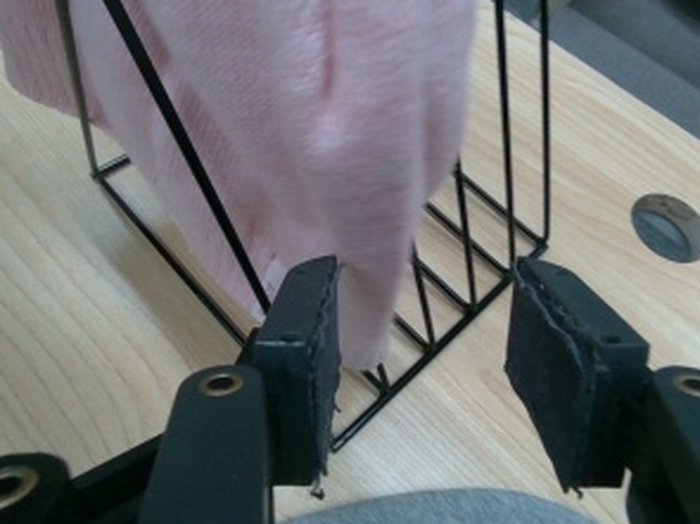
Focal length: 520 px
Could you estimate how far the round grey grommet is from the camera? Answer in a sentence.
From where the picture was taken, the round grey grommet is about 0.298 metres away.
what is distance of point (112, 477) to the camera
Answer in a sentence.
The camera sees point (112, 477) at a depth of 0.064 metres.
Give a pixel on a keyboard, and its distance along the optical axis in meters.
I'd need a view that shows the keyboard, and this one doesn't.
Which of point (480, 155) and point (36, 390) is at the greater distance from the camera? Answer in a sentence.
For point (480, 155) versus point (36, 390), the deeper object is point (480, 155).
